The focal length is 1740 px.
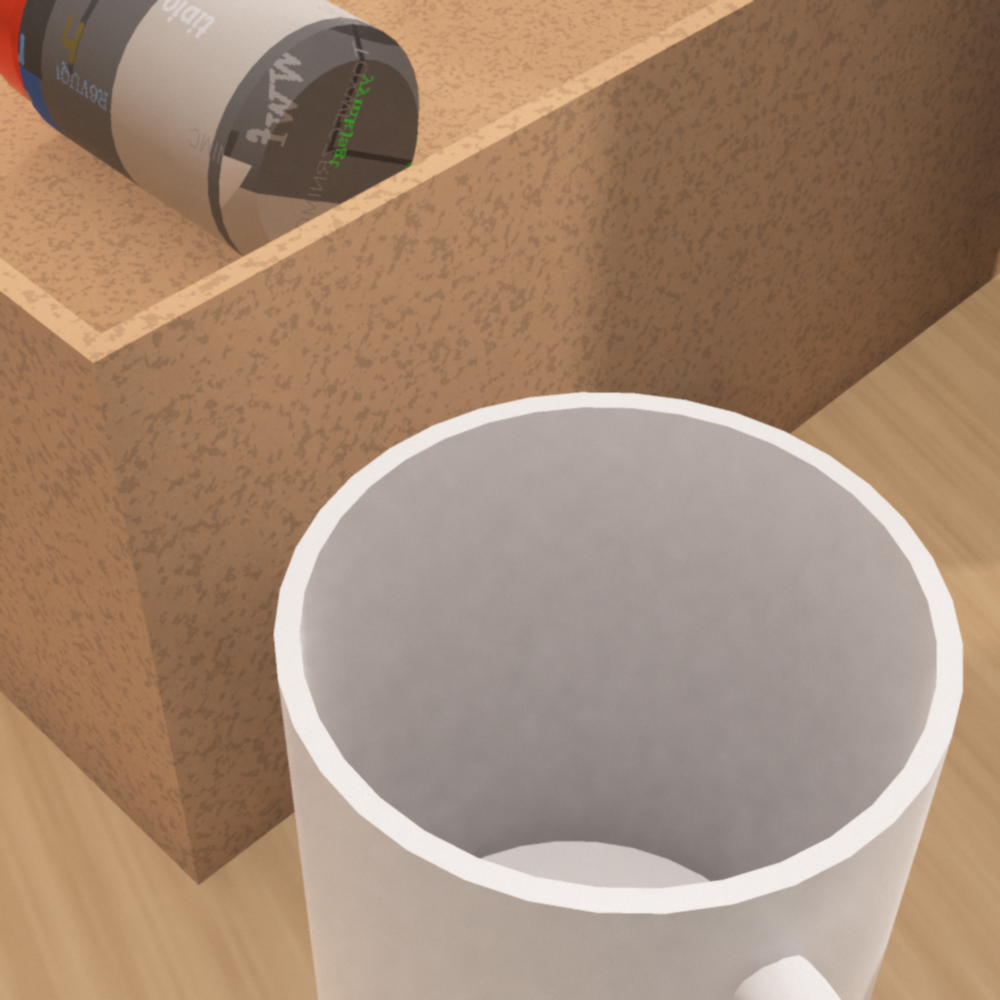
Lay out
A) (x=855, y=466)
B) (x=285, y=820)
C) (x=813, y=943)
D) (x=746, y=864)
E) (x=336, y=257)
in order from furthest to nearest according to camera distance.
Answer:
(x=855, y=466) > (x=285, y=820) > (x=746, y=864) > (x=336, y=257) > (x=813, y=943)

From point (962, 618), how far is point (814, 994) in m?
0.177

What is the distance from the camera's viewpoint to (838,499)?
0.748 ft

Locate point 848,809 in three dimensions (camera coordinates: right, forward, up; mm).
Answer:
(51, 253, -45)

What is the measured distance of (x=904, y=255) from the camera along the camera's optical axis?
0.388m

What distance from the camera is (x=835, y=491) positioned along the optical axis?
228mm

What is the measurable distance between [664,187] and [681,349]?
0.043m

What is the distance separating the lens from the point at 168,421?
238 mm

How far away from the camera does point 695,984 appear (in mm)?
192

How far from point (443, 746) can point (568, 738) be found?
0.023 metres

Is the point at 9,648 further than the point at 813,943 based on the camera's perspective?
Yes

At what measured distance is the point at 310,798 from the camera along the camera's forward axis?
203mm

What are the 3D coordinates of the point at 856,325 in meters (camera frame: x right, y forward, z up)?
(0.080, 0.388, 0.039)

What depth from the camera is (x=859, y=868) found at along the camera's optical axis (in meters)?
0.190

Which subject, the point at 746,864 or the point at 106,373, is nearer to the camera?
the point at 106,373

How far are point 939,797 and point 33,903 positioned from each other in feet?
0.540

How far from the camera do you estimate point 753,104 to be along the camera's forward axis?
308 mm

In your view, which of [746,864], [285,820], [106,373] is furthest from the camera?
[285,820]

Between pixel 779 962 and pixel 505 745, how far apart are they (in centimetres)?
9.8

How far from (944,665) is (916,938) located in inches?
4.44

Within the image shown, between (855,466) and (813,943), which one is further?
(855,466)

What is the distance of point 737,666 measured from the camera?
0.264 m

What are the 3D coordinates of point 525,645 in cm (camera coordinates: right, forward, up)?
(0.4, 27.0, -2.3)
